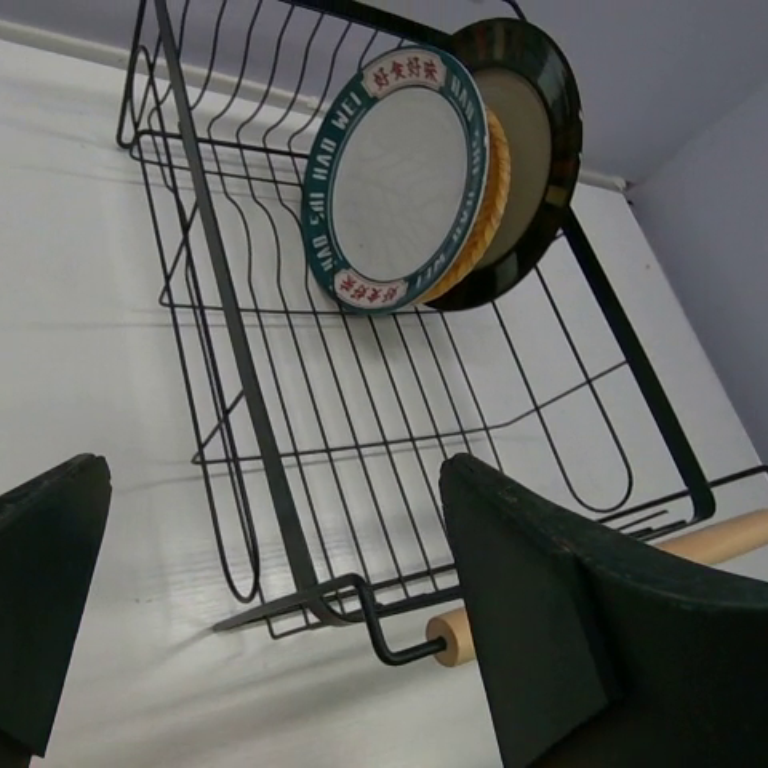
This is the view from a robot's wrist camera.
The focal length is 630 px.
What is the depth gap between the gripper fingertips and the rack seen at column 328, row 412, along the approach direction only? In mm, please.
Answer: around 213 millimeters
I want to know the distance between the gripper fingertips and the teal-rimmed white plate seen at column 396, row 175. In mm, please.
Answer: around 388 millimeters
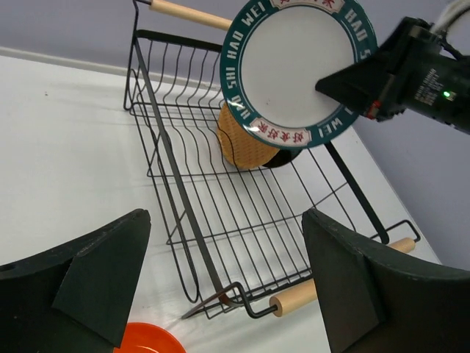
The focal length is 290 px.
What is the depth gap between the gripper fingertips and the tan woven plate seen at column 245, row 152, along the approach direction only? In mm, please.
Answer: around 307 millimeters
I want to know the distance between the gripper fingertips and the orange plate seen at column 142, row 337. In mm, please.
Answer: around 284 millimeters
